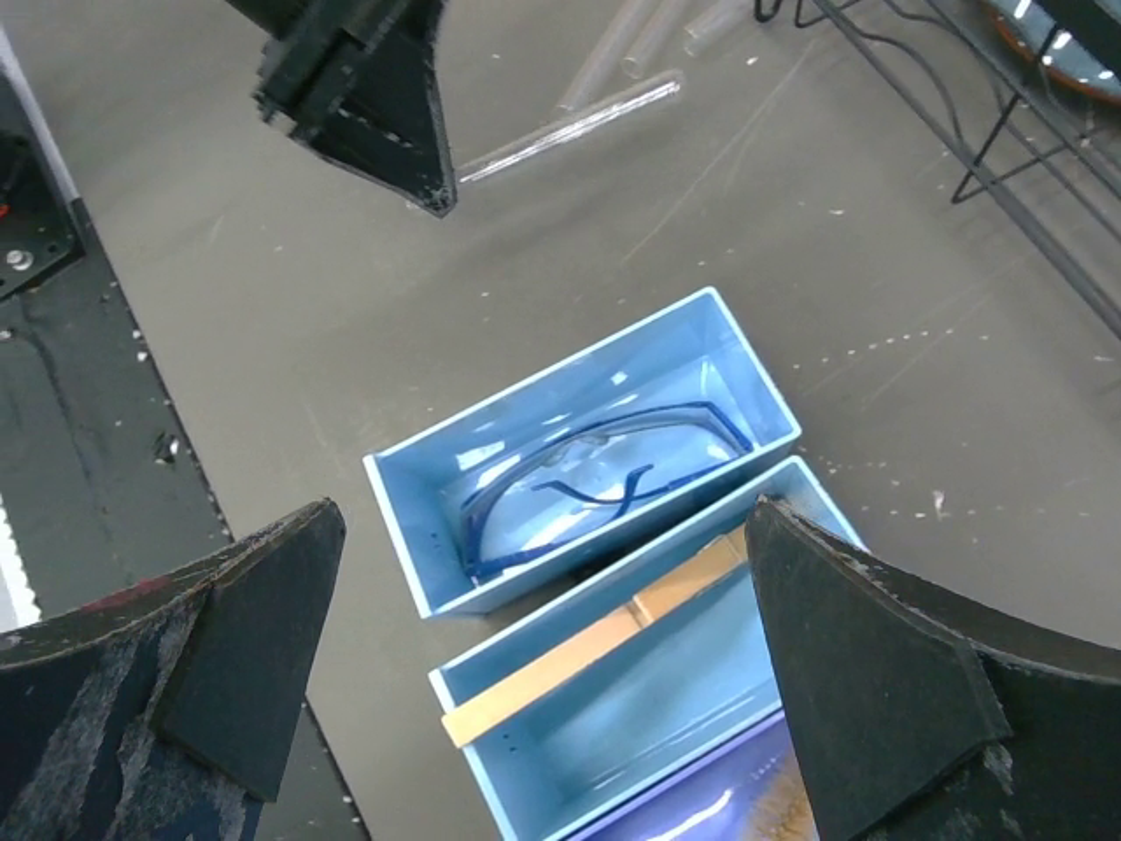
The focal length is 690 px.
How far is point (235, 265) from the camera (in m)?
0.431
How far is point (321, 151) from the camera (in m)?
0.294
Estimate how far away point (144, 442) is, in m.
0.404
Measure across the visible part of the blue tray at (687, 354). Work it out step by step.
Actual span ≈ 16.7 cm
Edge pixels: (395, 553), (764, 369)
Span in pixels = sqrt((764 - 395)^2 + (553 - 369)^2) = 412 px
